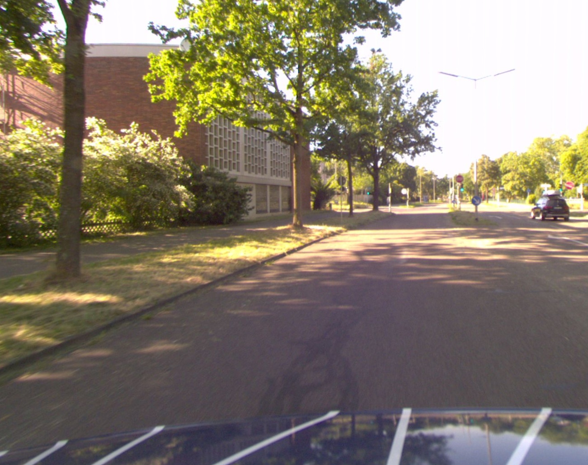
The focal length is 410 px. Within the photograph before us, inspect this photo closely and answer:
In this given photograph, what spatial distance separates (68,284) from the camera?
851cm

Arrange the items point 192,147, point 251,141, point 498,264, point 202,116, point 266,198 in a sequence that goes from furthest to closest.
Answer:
1. point 266,198
2. point 251,141
3. point 192,147
4. point 202,116
5. point 498,264

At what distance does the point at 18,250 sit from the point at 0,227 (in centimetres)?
126

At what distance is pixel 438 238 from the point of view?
15.7m

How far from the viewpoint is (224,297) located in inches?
323

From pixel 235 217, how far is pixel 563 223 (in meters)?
19.7

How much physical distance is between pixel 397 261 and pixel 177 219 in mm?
16020

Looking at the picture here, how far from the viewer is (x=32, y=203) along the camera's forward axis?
15557mm

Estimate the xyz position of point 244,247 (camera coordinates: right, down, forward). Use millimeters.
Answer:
(-1397, 461, 14664)

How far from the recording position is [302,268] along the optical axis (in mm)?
10739

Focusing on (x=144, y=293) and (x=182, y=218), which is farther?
(x=182, y=218)

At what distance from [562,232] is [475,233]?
14.5ft

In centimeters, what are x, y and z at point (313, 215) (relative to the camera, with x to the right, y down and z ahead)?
(209, -156, 3751)

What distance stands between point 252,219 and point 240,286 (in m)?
23.3

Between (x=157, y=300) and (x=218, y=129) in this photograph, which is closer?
(x=157, y=300)

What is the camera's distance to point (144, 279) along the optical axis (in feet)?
31.2

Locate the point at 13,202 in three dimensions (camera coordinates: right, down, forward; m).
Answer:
(-7.99, -1.00, 15.23)

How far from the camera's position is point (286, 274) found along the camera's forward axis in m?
10.1

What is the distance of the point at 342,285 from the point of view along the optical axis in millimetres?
8366

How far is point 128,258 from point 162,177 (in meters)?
7.71

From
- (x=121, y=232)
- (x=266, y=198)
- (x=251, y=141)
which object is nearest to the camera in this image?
(x=121, y=232)

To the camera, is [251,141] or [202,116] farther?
[251,141]

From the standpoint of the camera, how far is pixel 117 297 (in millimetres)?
7862
